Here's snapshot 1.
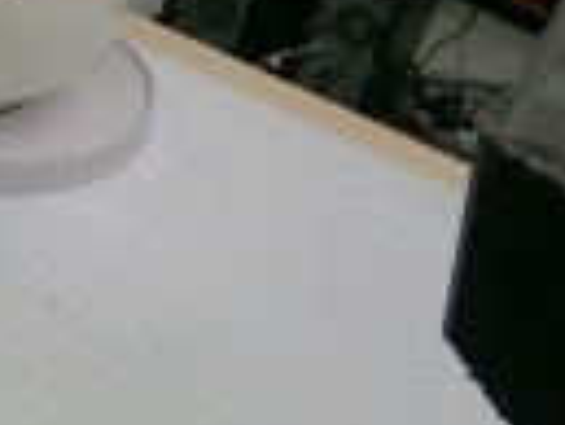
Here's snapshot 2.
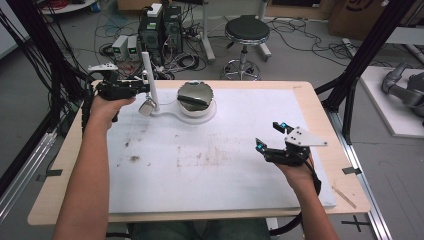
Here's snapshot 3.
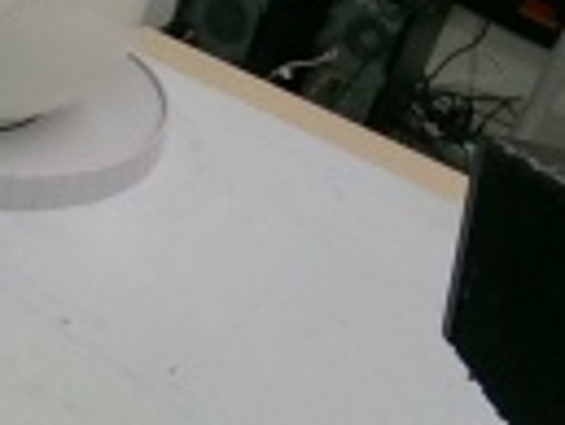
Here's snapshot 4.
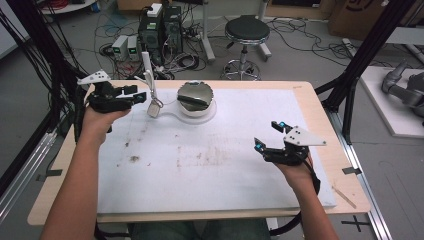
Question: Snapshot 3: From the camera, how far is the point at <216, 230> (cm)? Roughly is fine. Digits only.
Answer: 37

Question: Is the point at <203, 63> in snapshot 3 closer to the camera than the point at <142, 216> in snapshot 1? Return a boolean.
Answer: false

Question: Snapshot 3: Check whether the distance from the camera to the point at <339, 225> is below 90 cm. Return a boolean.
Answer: true

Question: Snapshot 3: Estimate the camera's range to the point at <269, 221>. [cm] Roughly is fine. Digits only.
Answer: 39

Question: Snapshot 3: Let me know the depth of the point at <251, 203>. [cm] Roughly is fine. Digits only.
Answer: 40

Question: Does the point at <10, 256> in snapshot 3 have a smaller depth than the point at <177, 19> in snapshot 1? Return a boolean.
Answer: true

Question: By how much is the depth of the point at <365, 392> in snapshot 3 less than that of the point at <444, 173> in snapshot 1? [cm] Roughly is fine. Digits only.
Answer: 16

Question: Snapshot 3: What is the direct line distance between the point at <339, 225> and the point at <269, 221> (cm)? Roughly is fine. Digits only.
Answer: 3

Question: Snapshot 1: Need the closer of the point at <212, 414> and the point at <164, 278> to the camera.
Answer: point at <212, 414>

